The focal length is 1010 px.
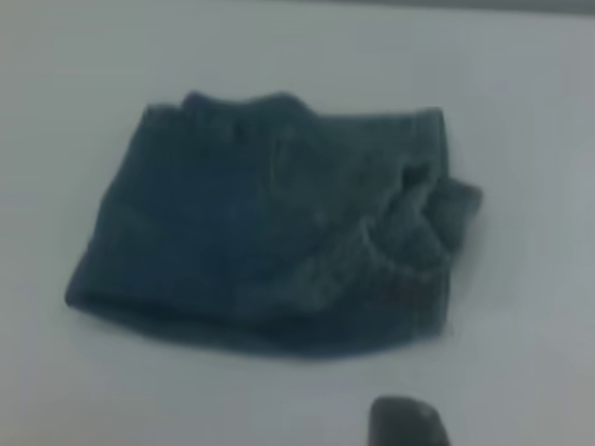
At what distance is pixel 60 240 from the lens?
75.7 cm

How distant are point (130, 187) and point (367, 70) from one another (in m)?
0.23

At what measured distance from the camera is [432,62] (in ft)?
2.73

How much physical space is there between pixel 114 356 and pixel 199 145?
0.18 m

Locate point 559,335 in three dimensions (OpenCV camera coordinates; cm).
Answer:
(16.2, 7.0, 64.6)

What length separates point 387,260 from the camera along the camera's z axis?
61.8 cm

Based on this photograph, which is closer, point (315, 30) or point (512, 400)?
point (512, 400)

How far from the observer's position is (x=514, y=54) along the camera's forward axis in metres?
0.82

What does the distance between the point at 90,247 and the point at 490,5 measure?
0.43 metres

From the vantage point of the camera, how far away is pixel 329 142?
725mm

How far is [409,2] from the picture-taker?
0.94 metres

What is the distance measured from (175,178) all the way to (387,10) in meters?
0.27

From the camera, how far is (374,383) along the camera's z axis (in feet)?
2.10

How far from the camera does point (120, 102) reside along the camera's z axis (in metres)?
0.86

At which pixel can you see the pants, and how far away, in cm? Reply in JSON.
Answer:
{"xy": [277, 227], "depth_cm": 69.0}

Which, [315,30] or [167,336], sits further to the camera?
[315,30]

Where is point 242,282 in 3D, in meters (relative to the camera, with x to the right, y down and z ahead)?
(-0.037, 0.039, 0.673)
